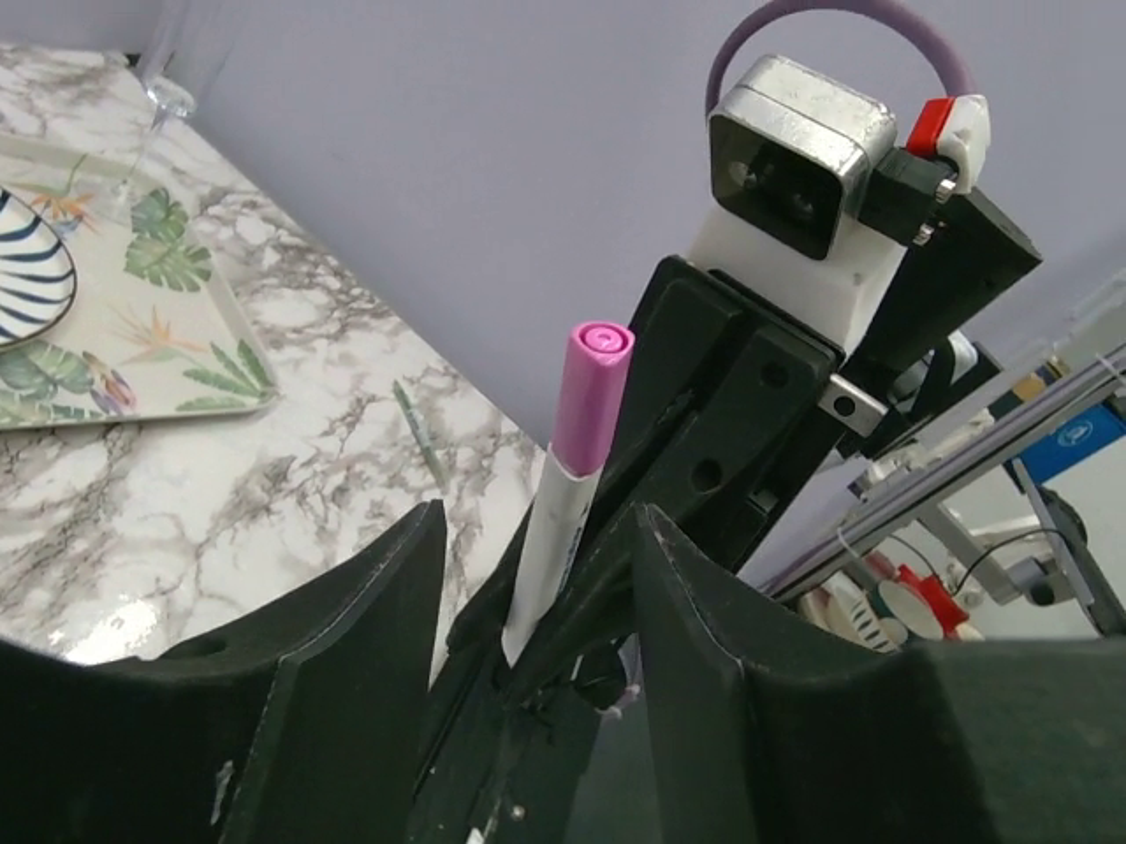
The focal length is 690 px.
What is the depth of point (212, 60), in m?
0.586
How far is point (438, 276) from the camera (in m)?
0.864
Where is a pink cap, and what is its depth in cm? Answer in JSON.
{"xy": [600, 347], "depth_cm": 12.5}
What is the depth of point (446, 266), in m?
0.856
